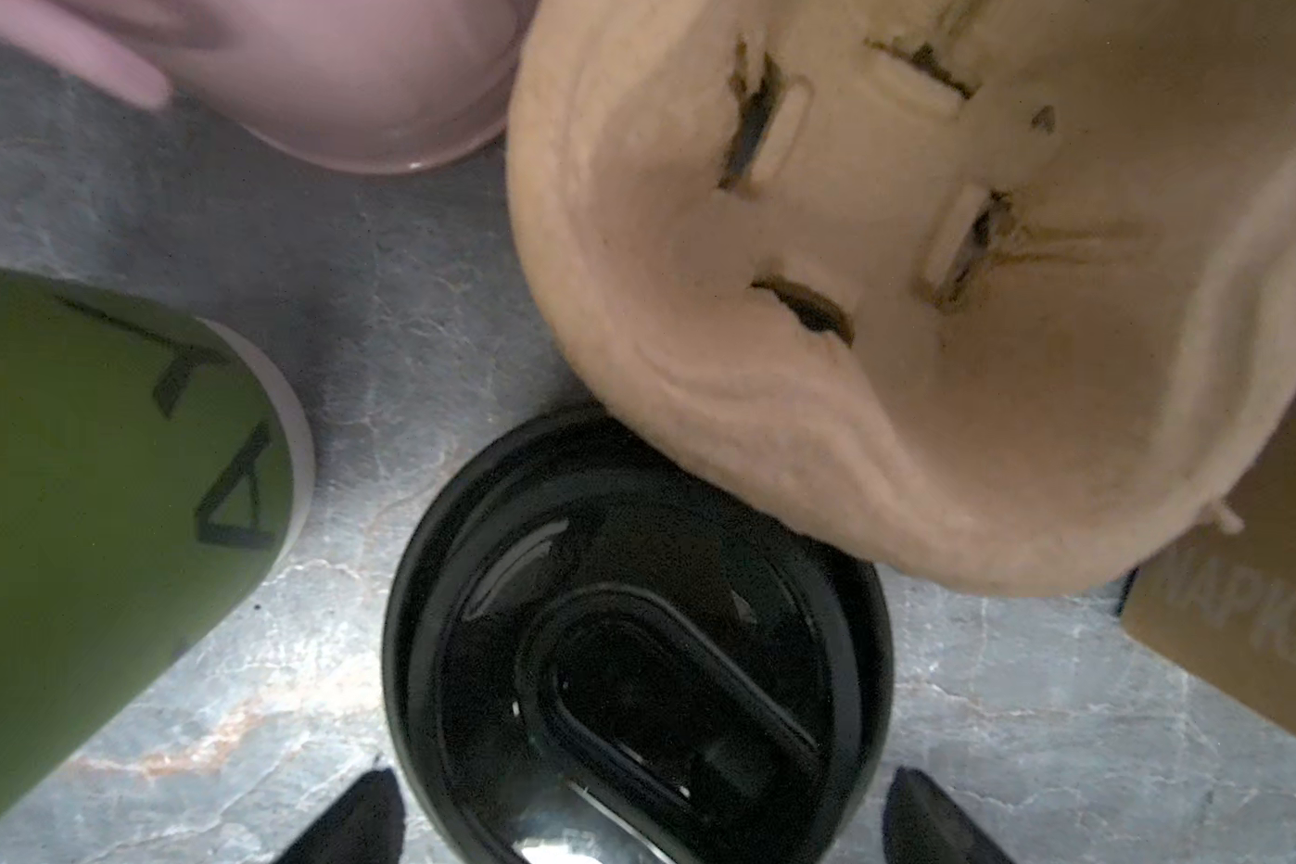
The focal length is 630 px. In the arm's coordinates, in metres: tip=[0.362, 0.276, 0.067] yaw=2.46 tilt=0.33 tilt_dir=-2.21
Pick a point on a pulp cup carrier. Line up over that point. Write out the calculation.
Pulp cup carrier: at (945, 251)
Going straight down, the gripper lands at: (634, 780)
Offset right in the picture ≈ 0.058 m
Offset up in the picture ≈ 0.081 m
Picture right, in the arm's axes = (cos(yaw), sin(yaw)) = (cos(2.46), sin(2.46)) = (-0.777, 0.630)
Picture up, in the arm's axes = (-sin(yaw), cos(yaw)) = (-0.630, -0.777)
Move = offset right × picture right + offset up × picture up = 0.058 × (-0.777, 0.630) + 0.081 × (-0.630, -0.777) = (-0.096, -0.026) m
Target = tip + move = (0.362, 0.276) + (-0.096, -0.026) = (0.266, 0.250) m
Distance to move = √((-0.096)² + (-0.026)²) = 0.099 m
Already lined up (within 0.02 m)? 0.099 ≥ 0.02, so no
